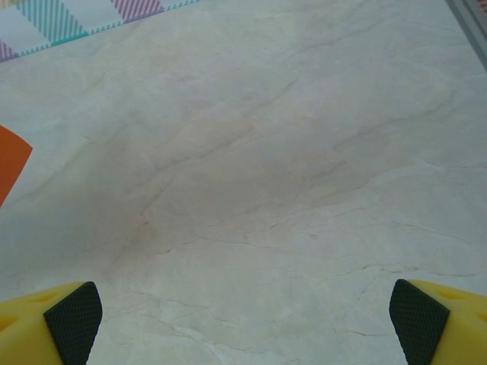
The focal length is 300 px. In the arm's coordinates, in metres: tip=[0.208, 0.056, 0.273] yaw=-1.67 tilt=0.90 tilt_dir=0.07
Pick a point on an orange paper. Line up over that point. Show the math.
Orange paper: pixel (16, 150)
Going straight down, the gripper lands at: (293, 311)
Error right in the picture ~ -0.294 m
Error up in the picture ~ 0.171 m
Picture right, in the arm's axes = (cos(yaw), sin(yaw)) = (cos(-1.67), sin(-1.67)) = (-0.099, -0.995)
Picture up, in the arm's axes = (-sin(yaw), cos(yaw)) = (0.995, -0.099)
Move = error right * picture right + error up * picture up = -0.294 * (-0.099, -0.995) + 0.171 * (0.995, -0.099) = (0.199, 0.276) m
New position = tip + move = (0.208, 0.056) + (0.199, 0.276) = (0.407, 0.332) m
Distance to move = sqrt(0.199**2 + 0.276**2) = 0.340 m
Lined up to begin with (within 0.02 m)? 0.340 >= 0.02, so no
